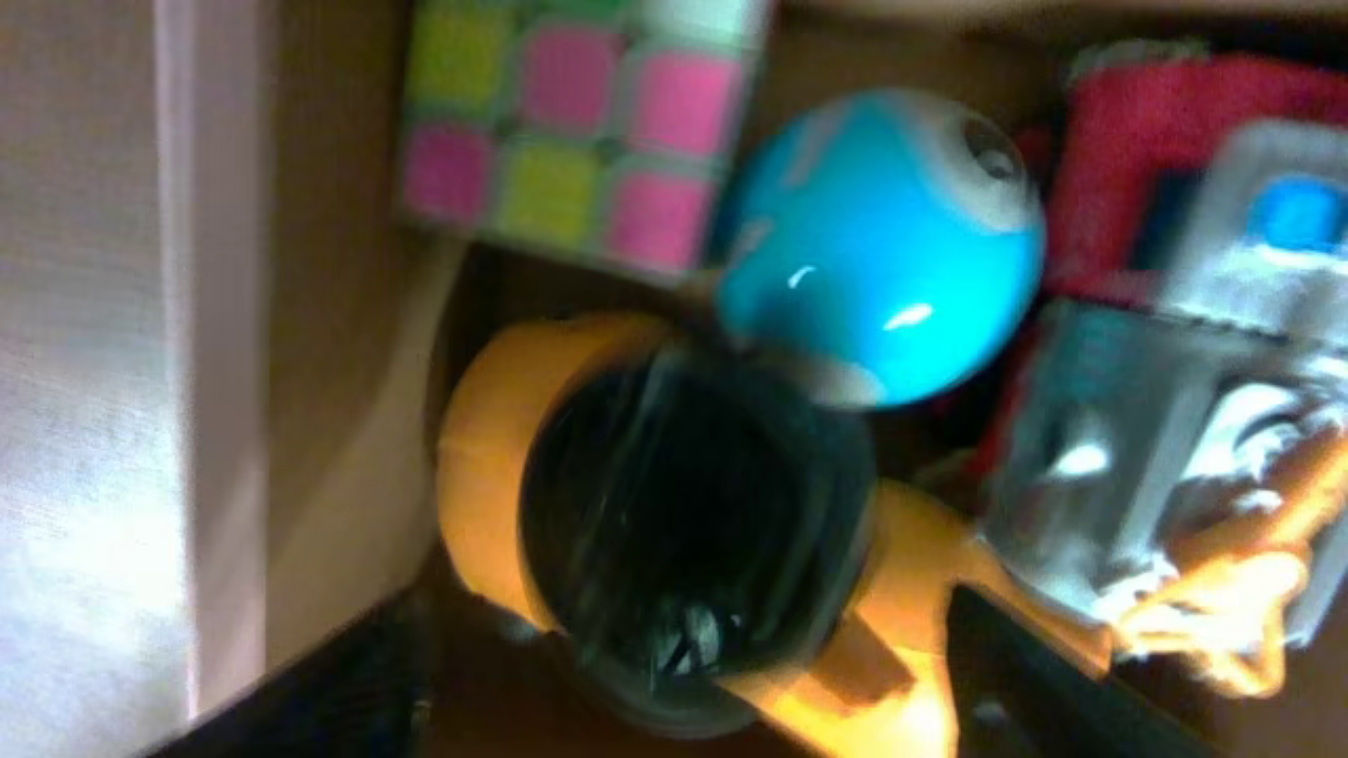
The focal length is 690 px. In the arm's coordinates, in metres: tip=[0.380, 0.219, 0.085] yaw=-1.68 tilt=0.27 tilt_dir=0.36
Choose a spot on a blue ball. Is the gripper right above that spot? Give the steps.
Blue ball: at (881, 222)
Spot straight below the gripper: (681, 564)
Offset right in the picture ~ 0.031 m
Offset up in the picture ~ 0.057 m
Picture right, in the arm's axes = (cos(yaw), sin(yaw)) = (cos(-1.68), sin(-1.68)) = (-0.109, -0.994)
Picture up, in the arm's axes = (-sin(yaw), cos(yaw)) = (0.994, -0.109)
Move = offset right * picture right + offset up * picture up = 0.031 * (-0.109, -0.994) + 0.057 * (0.994, -0.109) = (0.053, -0.037) m
Target = tip + move = (0.380, 0.219) + (0.053, -0.037) = (0.433, 0.182) m
Length of the move = sqrt(0.053**2 + (-0.037)**2) = 0.065 m
Lined up (within 0.02 m)? 0.065 >= 0.02, so no
